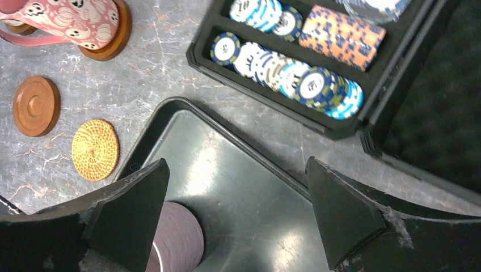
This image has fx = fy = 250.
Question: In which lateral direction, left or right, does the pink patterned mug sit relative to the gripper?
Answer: Left

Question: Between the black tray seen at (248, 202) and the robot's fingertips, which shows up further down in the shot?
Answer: The black tray seen at (248, 202)

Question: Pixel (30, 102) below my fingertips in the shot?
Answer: No

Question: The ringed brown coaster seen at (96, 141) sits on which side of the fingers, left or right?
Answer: Left

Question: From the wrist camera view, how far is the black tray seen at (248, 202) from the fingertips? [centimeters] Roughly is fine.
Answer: 18 cm

